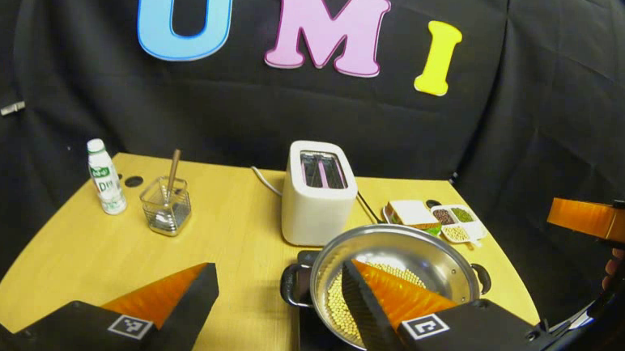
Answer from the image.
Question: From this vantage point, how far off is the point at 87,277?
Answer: The camera is 306 mm from the point at 87,277.

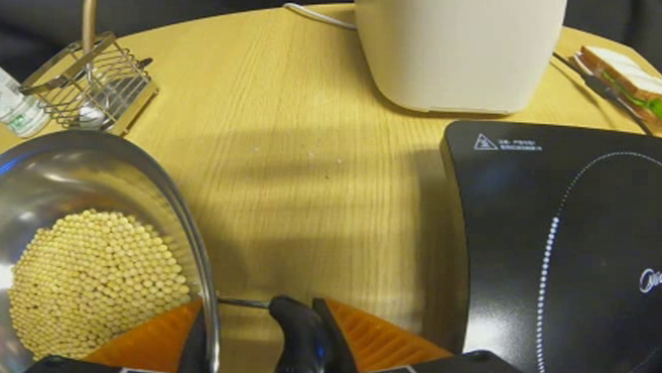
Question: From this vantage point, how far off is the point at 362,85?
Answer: The camera is 262 mm from the point at 362,85.

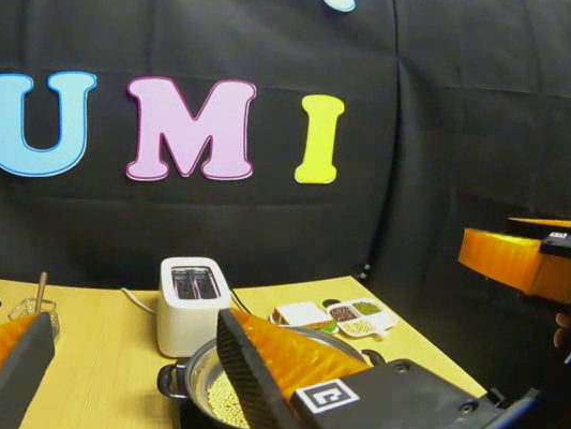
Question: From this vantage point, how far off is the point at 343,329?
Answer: The camera is 735 mm from the point at 343,329.

